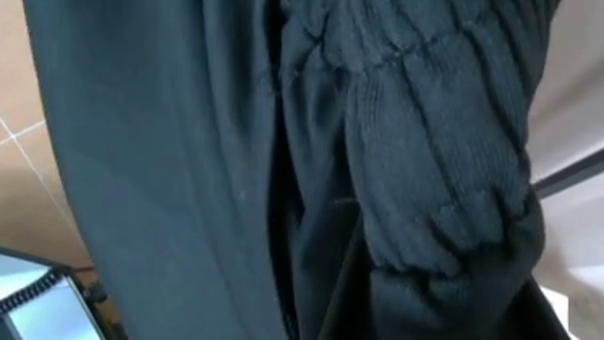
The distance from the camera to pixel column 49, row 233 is 44.0 inches.
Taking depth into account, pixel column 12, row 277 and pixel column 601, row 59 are 37.8 inches apart.
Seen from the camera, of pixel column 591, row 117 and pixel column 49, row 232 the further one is pixel column 49, row 232.
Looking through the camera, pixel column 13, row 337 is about 32.9 inches away.
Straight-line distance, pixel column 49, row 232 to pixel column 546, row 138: 39.8 inches.
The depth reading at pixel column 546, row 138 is 39.5 inches.
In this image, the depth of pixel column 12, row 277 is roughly 33.1 inches.
